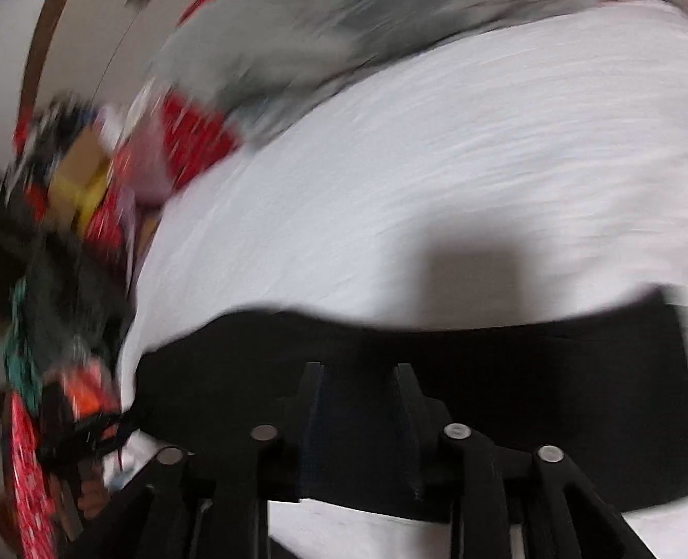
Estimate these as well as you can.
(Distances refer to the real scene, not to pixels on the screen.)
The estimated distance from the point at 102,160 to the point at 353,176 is 98.7 cm.
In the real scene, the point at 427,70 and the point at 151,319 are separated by 57.8 cm, point to point.
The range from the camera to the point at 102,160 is 76.4 cm.
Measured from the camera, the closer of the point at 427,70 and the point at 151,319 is the point at 427,70.
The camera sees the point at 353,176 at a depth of 28.8 cm.
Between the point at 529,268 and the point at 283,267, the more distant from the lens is the point at 283,267.
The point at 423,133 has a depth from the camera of 25.4 cm.
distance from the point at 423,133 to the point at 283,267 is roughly 18.1 cm
